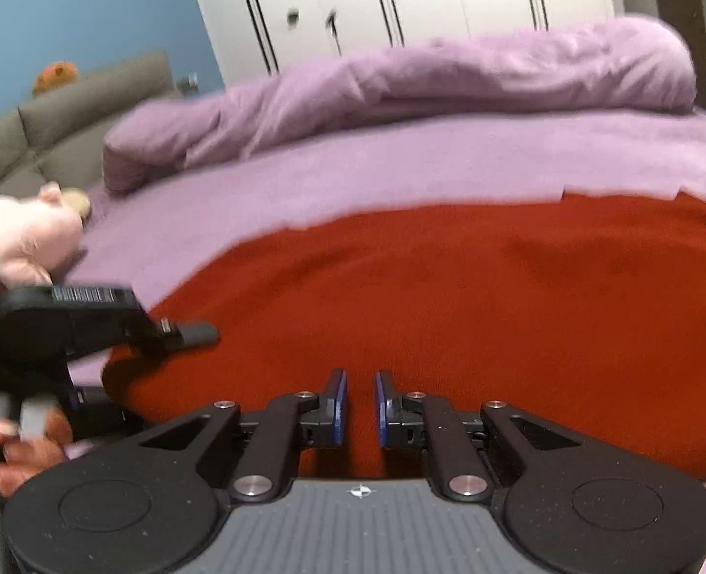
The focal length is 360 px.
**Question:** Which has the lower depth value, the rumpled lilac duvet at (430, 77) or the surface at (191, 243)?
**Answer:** The surface at (191, 243).

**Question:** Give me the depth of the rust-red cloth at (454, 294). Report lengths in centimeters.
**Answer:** ~18.5 centimeters.

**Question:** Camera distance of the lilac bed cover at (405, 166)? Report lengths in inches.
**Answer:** ~17.7 inches.

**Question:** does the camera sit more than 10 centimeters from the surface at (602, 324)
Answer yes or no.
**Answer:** Yes.

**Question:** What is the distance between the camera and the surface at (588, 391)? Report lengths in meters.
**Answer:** ~0.126 meters.

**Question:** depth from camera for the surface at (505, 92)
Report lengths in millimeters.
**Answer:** ~547 millimeters.

